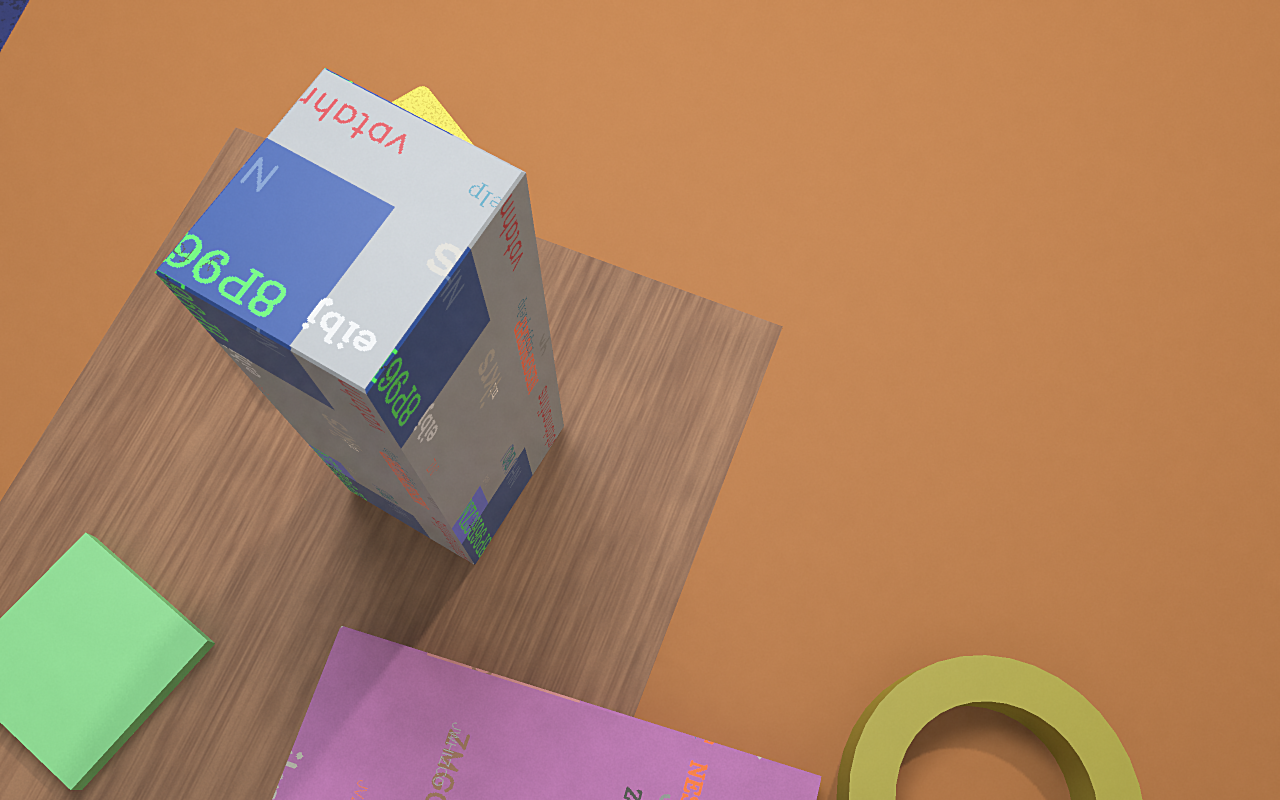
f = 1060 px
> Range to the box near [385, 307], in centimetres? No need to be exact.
Maybe 26 cm.
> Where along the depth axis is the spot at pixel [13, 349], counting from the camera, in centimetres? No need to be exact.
About 48 cm.
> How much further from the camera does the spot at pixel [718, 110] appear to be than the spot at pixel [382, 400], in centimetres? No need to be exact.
26 cm more distance.
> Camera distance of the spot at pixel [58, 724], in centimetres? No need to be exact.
Around 41 cm.
